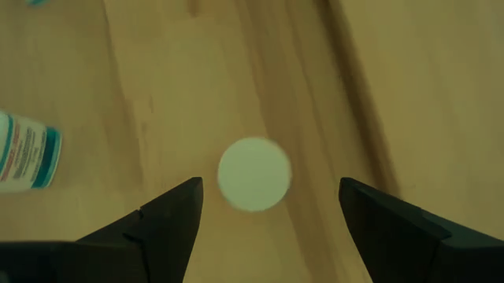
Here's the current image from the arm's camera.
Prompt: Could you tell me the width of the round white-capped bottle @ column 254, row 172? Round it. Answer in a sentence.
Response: The real width of the round white-capped bottle @ column 254, row 172 is roughly 4 cm.

